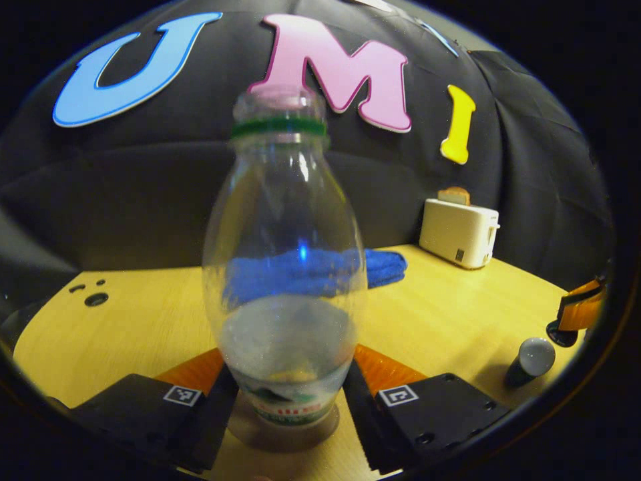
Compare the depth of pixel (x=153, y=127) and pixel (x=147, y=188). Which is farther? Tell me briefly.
Pixel (x=147, y=188).
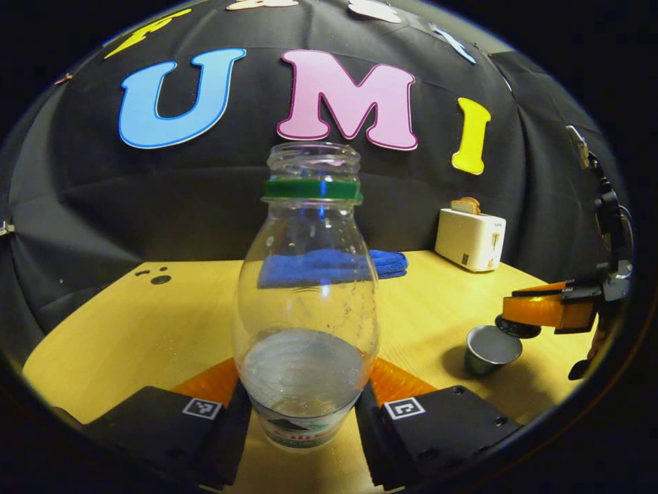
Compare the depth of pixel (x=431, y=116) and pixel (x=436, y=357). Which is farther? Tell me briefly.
Pixel (x=431, y=116).
